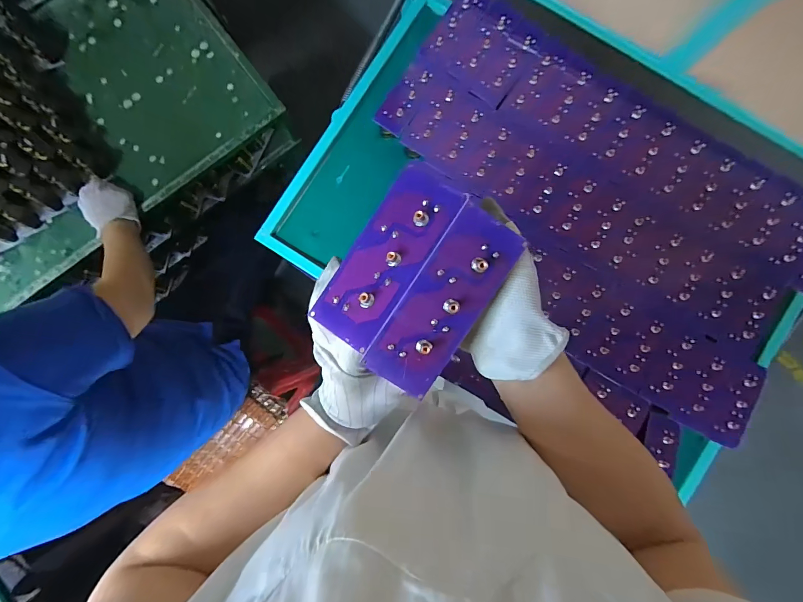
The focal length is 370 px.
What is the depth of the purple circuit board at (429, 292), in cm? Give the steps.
Edges: (476, 197), (364, 366)
Physical size ~ 14.6 cm
Size in pixels = sqrt((476 - 364)**2 + (366 - 197)**2) = 203 px
Distance = focal length * physical size / size in pixels = 370 * 14.6 / 203 = 26.6 cm
